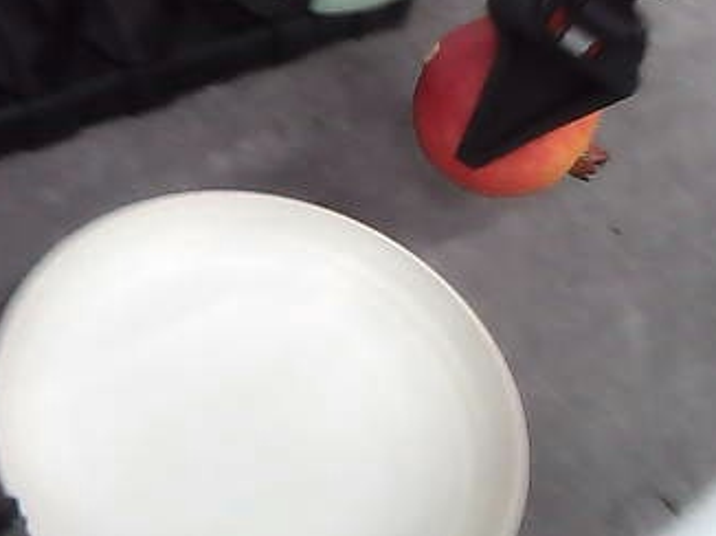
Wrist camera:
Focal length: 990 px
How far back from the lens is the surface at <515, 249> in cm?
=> 50.6cm.
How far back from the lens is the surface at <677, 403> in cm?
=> 47.4cm.
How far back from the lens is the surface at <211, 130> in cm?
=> 49.3cm.
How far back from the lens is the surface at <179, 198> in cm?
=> 42.4cm.
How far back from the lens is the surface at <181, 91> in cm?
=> 49.8cm.
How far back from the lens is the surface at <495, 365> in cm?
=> 42.2cm.
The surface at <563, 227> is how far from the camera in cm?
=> 52.7cm.
